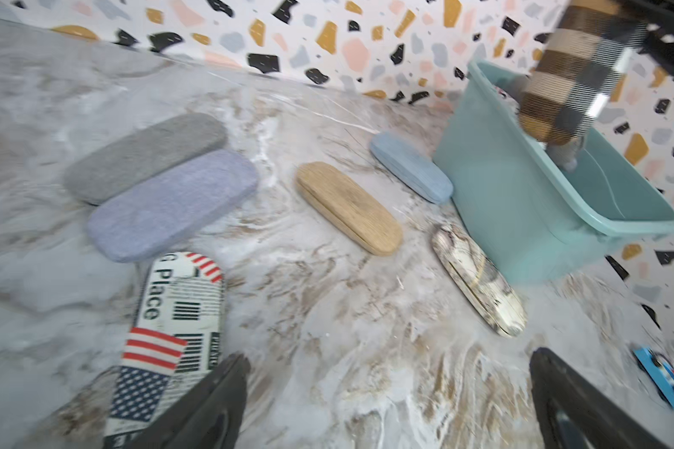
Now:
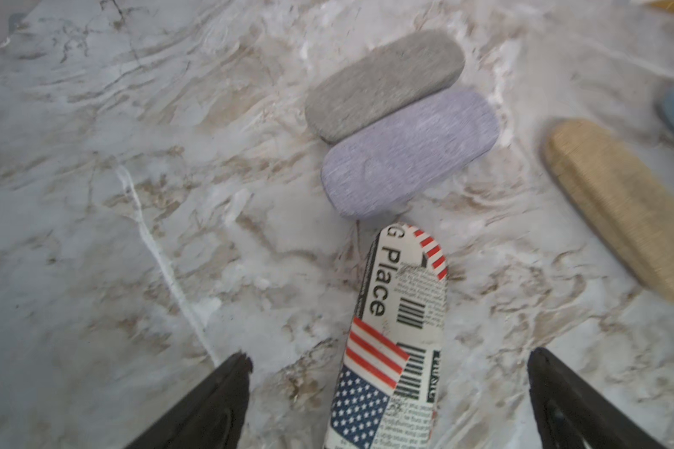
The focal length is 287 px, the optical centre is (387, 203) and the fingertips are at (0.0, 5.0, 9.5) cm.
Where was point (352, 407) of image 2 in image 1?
[130, 393]
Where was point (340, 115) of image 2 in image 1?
[105, 181]
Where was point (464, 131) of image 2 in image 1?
[227, 179]
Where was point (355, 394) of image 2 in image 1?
[133, 382]
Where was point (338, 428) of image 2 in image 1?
[117, 414]
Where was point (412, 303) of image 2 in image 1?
[187, 304]
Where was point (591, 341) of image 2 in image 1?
[341, 295]
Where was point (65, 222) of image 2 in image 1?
out of view
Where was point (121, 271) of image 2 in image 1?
out of view
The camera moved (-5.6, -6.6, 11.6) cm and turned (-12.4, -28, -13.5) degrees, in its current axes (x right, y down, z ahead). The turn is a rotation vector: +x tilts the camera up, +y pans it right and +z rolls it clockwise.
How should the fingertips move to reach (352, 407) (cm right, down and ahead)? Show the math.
In image 1: (130, 393)
Lens distortion: small
With the camera's turn undone = (130, 393) rotated by (12.4, 28, 13.5) degrees = (308, 250)
Shift in y = 250 − 407 = -157 px
Pixels from centre = 250 − 203 = 47 px
Depth = (focal length × move down − pixels from centre × move ahead) ÷ shift = (287 × (-6.6) − 47 × 11.6) ÷ (-157) = (-1894.2 − 545.2) ÷ (-157) = -2439.4 ÷ (-157) = 15.5 cm
Right of the camera ≈ -1.9 cm
Down from the camera ≈ 10.3 cm
Offset = (right, down, depth) − fingertips = (-1.9, 10.3, 15.5) − (0.0, 5.0, 9.5) = (-1.9, 5.3, 6.0) cm
Would the fingertips close on that exact spot? no
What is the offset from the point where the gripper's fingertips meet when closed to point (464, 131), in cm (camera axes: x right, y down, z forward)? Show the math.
In image 1: (227, 179)
Lens distortion: small
With the camera's turn undone = (227, 179) rotated by (12.4, 28, 13.5) degrees = (393, 102)
Shift in x = 393 − 464 = -71 px
Pixels from centre = 393 − 387 = 6 px
Depth = (focal length × move right − pixels from centre × move ahead) ÷ shift = (287 × (-5.6) − 6 × 11.6) ÷ (-71) = (-1607.2 − 69.6) ÷ (-71) = -1676.8 ÷ (-71) = 23.6 cm
Right of the camera ≈ 6.4 cm
Down from the camera ≈ -5.6 cm
Offset = (right, down, depth) − fingertips = (6.4, -5.6, 23.6) − (0.0, 5.0, 9.5) = (6.4, -10.6, 14.1) cm
Would the fingertips close on that exact spot? no
